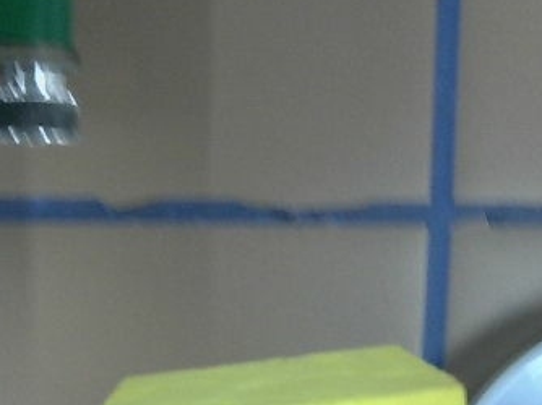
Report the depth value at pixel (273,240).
Approximately 11.7 inches.
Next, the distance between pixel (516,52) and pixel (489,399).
Approximately 5.5 inches.
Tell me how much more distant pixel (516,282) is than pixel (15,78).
Approximately 4.0 inches.
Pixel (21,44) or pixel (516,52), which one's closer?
Pixel (21,44).
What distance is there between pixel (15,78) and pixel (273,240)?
Approximately 4.8 inches.
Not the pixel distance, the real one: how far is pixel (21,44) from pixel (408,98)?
Approximately 6.1 inches.
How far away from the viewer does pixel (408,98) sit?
Approximately 12.0 inches.
